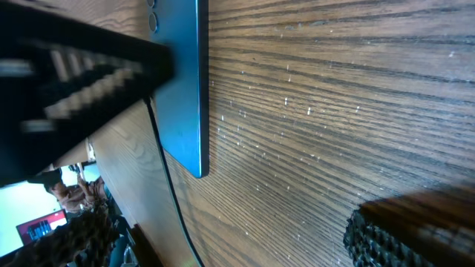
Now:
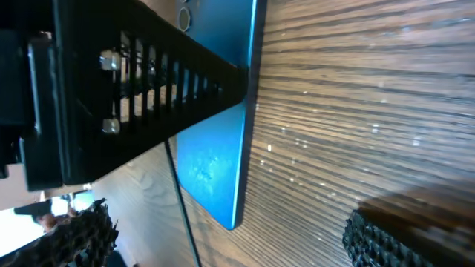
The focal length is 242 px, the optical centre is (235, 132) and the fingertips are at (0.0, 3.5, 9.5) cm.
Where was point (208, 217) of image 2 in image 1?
[184, 175]
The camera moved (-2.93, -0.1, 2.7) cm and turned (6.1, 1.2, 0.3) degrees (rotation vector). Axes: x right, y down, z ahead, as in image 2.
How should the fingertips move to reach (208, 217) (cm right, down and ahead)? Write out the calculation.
Same point in image 1: (184, 175)
Lens distortion: small
With the camera's turn undone = (184, 175) rotated by (-6.1, -1.2, -0.3) degrees = (178, 203)
Shift in x = 178 - 208 = -30 px
Pixels from centre = 178 - 235 = -57 px
Depth = (focal length * move right - pixels from centre * move ahead) / shift = (242 * (-2.93) - (-57) * 2.7) / (-30) = (-709.06 - (-153.9)) / (-30) = -555.16 / (-30) = 18.5 cm
Right of the camera = (x - centre x) * depth / focal length = (208 - 235) * 18.5 / 242 = -2.1 cm
Down from the camera = (y - centre y) * depth / focal length = (217 - 132) * 18.5 / 242 = 6.5 cm
Offset = (right, down, depth) - fingertips = (-2.1, 6.5, 18.5) - (0.0, 3.5, 9.5) = (-2.1, 3.0, 9.0) cm
If I closed now, would that point be between the fingertips? no
